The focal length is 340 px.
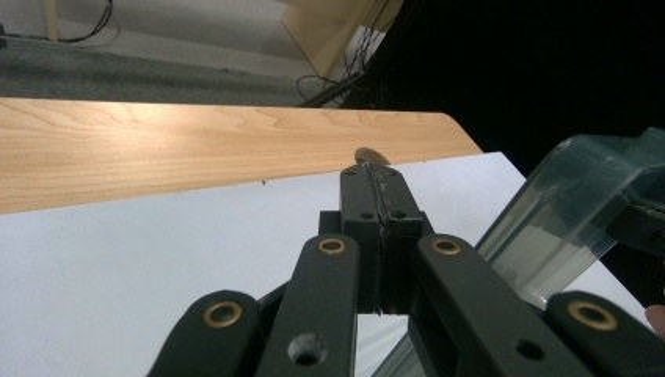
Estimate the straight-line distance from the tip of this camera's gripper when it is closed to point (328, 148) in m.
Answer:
0.237

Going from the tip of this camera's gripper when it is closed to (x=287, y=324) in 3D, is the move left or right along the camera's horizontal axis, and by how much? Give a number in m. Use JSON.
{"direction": "left", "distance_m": 0.017}

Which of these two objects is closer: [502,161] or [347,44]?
[502,161]

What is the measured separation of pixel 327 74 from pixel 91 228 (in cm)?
178.2

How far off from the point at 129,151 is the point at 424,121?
37.6 centimetres

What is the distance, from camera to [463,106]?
1.131 metres

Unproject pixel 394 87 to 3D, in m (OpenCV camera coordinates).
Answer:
(0.254, -0.417, 1.400)

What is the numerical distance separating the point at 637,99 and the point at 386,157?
2.470ft

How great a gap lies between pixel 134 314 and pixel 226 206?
0.263 ft

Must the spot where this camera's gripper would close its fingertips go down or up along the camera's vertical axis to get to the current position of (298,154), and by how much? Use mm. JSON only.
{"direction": "up", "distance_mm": 33}

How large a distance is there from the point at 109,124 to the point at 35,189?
6.7 centimetres

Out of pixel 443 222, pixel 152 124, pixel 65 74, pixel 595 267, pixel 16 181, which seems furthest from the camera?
pixel 65 74

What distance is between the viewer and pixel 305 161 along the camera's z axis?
314mm

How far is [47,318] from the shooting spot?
14.0 cm

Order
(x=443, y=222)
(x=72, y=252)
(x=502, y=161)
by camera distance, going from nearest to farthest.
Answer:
(x=72, y=252), (x=443, y=222), (x=502, y=161)

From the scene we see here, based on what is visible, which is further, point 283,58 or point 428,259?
point 283,58

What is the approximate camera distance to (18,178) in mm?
189

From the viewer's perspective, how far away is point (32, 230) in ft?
0.514

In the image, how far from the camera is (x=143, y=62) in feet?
4.276

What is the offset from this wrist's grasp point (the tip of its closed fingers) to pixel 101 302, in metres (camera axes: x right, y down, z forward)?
(-0.114, 0.049, 0.040)

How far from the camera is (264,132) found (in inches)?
12.26

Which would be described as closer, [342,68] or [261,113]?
[261,113]

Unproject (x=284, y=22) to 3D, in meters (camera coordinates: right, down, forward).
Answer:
(-0.291, -1.005, 2.060)

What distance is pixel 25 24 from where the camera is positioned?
116.6cm

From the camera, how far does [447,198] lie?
350mm

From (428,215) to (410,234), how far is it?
0.247 meters

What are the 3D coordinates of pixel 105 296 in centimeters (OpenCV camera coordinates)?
(-10.4, 4.9, 15.5)
